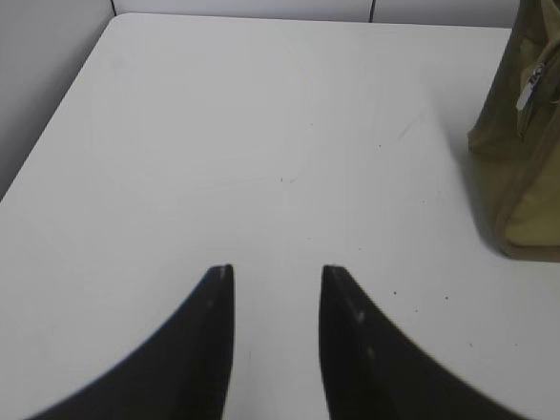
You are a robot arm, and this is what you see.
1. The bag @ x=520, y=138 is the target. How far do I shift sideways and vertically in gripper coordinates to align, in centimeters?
The gripper should go 21.5 centimeters to the right and 4.2 centimeters down.
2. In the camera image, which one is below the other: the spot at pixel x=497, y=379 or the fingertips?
The spot at pixel x=497, y=379 appears below the fingertips in the camera image.
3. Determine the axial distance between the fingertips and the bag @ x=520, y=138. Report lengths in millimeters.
About 298 millimeters.
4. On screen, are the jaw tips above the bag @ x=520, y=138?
No.
